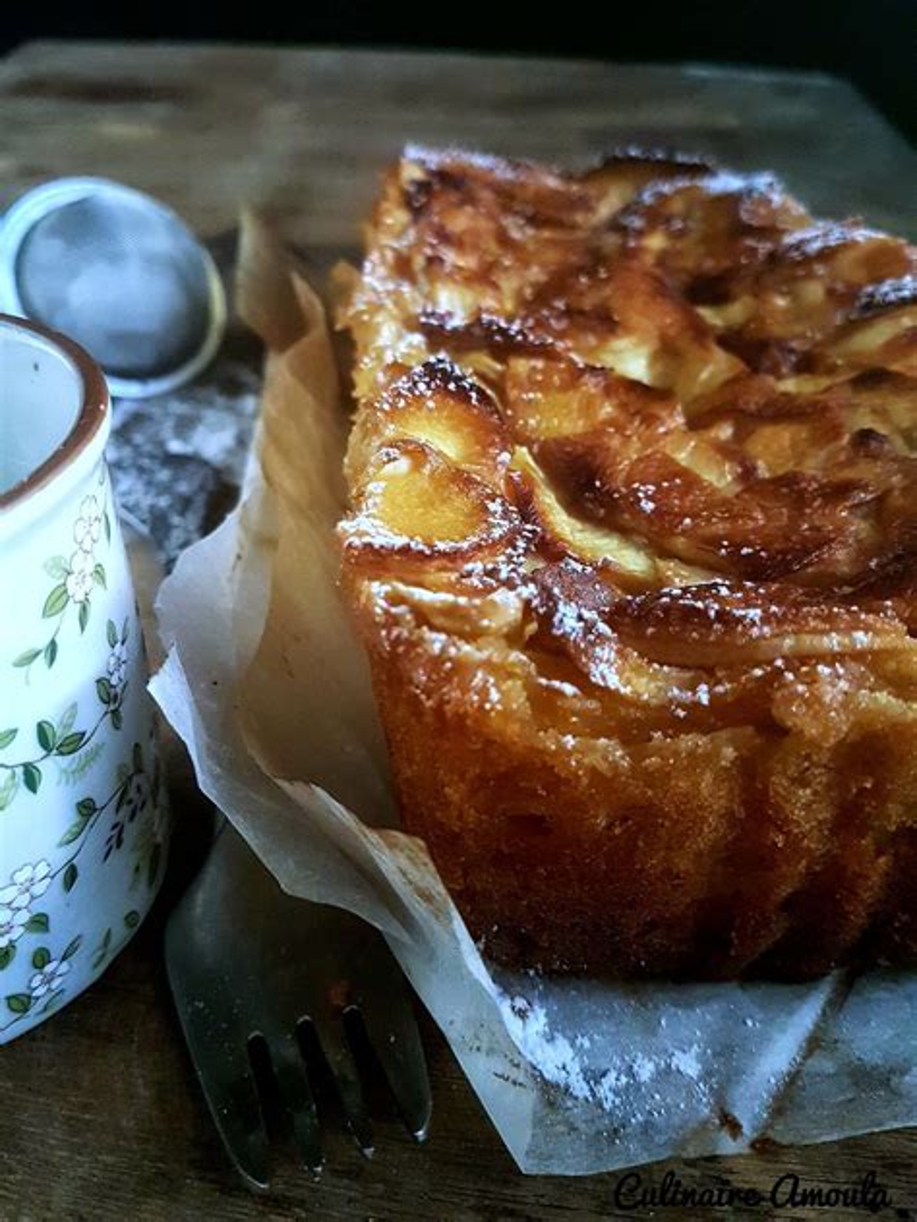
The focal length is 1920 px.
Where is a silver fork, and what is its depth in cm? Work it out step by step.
Position in the image: (279, 998)
Edge pixels: (206, 863), (368, 1153)
Span in the image = sqrt((368 - 206)^2 + (1153 - 863)^2) = 332 px
Real span ≈ 4.2 cm
Distance from the camera = focal length * real span / span in the image = 1920 * 4.2 / 332 = 24.3 cm
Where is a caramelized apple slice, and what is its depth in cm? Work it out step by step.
Position in the image: (426, 509)
Edge pixels: (354, 499), (519, 523)
Span in the image = sqrt((519 - 354)^2 + (523 - 499)^2) = 167 px
Real span ≈ 2.1 cm
Distance from the camera = focal length * real span / span in the image = 1920 * 2.1 / 167 = 24.1 cm
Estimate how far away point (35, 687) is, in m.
0.216
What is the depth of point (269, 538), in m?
0.296
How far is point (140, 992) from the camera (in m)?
0.242
